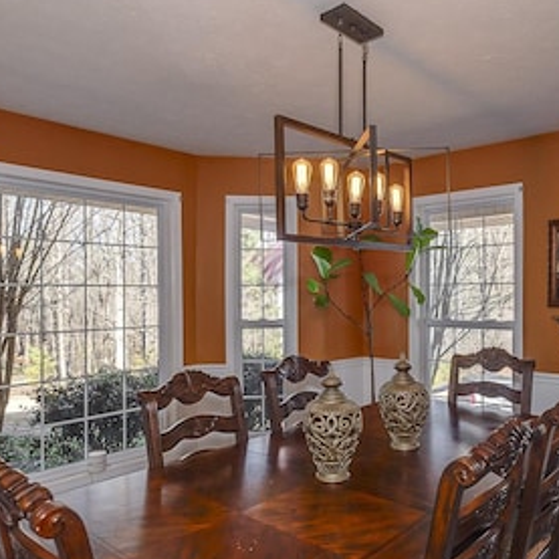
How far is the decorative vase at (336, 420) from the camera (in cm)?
189.6
